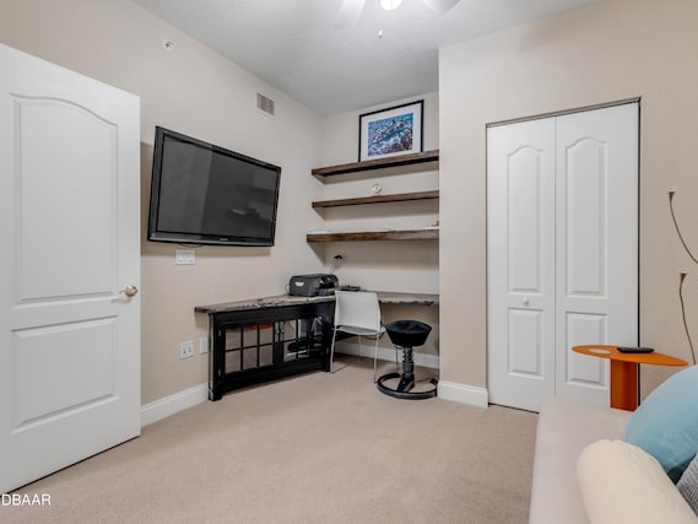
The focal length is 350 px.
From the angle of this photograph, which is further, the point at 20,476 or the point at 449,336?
the point at 449,336

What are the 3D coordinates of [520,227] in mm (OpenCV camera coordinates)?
(1258, -252, 2610)

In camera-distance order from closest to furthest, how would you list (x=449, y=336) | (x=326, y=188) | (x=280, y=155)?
(x=449, y=336)
(x=280, y=155)
(x=326, y=188)

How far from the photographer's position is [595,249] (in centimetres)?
239

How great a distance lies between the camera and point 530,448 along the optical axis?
2.07 m

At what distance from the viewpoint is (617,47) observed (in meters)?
2.30

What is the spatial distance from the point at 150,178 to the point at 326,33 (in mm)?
1662

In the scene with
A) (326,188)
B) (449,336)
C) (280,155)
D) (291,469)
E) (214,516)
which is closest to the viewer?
(214,516)

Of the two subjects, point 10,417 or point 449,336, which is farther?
point 449,336

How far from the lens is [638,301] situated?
2.28 metres

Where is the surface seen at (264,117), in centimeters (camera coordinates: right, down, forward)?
(-81, -139, 338)

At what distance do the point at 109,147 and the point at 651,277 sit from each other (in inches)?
132

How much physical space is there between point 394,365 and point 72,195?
3.07 metres

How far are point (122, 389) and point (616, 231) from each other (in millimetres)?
3253

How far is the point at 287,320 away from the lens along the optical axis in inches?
126

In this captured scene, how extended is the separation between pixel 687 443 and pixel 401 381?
221 cm

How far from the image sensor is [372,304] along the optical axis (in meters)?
3.11

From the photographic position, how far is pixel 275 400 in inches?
108

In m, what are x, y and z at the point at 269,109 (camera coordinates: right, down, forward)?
(-0.78, -1.48, 3.43)

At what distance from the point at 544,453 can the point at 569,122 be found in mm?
2203

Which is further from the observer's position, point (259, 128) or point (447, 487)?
point (259, 128)

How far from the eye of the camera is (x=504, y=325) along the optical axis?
268cm

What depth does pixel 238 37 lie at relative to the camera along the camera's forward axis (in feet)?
8.80
